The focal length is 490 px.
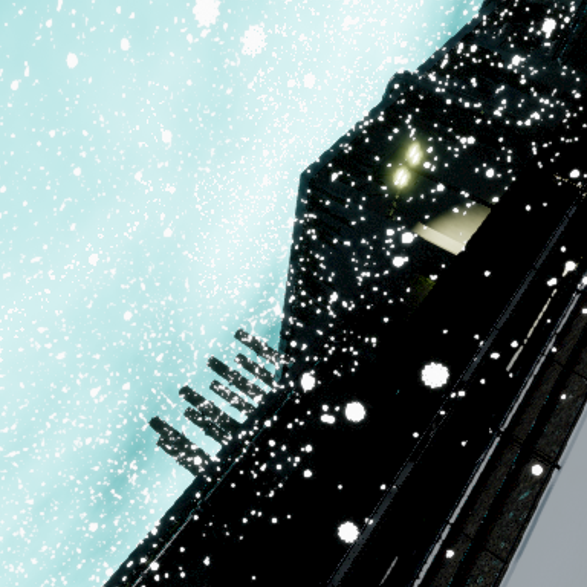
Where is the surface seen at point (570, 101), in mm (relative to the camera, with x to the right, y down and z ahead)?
(20551, -13855, 41253)

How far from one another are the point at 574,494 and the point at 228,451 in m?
25.7

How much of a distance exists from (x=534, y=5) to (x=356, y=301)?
29.9 m

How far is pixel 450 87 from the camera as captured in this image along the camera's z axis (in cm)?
3762

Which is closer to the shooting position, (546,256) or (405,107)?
(546,256)

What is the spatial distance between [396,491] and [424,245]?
20.0 metres

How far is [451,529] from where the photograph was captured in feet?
35.6

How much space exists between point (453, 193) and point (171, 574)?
96.9ft

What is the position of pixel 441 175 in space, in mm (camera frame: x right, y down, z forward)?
(9573, -7470, 34864)

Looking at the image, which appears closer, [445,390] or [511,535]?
[511,535]

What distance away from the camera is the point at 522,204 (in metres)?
21.3

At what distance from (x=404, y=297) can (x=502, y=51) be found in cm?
2678

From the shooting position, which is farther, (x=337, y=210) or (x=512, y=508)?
(x=337, y=210)

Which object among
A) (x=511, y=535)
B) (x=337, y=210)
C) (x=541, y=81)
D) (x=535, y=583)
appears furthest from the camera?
(x=541, y=81)

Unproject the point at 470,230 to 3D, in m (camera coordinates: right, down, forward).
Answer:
(10.64, -3.57, 31.86)

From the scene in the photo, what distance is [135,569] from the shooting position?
2571cm

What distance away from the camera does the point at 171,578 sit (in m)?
26.2

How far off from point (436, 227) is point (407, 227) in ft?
7.09

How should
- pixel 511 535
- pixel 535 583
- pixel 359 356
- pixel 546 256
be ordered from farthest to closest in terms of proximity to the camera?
1. pixel 359 356
2. pixel 546 256
3. pixel 511 535
4. pixel 535 583

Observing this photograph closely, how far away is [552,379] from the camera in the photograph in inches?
502

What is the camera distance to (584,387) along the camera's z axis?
10.1 meters

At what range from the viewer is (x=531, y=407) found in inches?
504

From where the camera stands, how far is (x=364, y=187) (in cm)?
3352
